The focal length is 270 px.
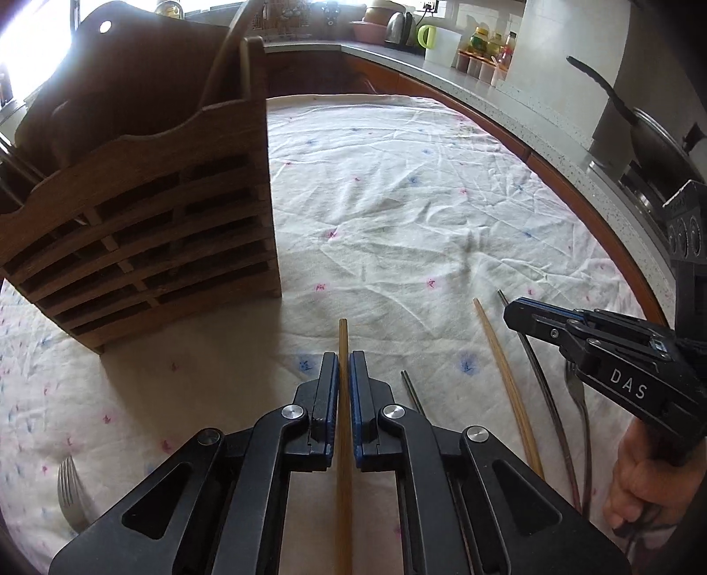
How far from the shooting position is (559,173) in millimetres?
307

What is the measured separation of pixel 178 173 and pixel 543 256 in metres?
0.29

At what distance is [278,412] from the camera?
7.7 centimetres

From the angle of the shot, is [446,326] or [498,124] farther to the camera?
[498,124]

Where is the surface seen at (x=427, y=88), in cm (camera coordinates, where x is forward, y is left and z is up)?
(50.5, -21.3, 49.1)

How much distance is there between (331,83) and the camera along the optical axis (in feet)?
2.98

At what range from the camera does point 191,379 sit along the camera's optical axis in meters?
0.13

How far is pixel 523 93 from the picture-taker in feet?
1.64

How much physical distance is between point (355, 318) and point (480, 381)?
8.6 centimetres

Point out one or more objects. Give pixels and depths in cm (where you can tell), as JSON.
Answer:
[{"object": "wooden utensil holder", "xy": [146, 230], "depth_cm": 8.9}, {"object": "fork", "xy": [71, 495]}, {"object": "wooden chopstick", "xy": [342, 335], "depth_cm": 14.6}, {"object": "pan", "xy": [645, 137]}, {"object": "kettle", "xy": [397, 26]}]

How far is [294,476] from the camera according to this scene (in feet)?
0.35

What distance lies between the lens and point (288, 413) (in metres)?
0.08

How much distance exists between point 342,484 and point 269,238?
0.12m

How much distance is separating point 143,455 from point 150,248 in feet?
0.36

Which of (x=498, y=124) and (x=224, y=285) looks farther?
(x=498, y=124)

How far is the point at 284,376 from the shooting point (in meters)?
0.14

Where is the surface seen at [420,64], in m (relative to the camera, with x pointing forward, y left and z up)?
(0.569, -0.236, 0.663)

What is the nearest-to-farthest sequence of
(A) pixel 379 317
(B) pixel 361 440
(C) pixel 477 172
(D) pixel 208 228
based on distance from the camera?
(B) pixel 361 440, (D) pixel 208 228, (A) pixel 379 317, (C) pixel 477 172
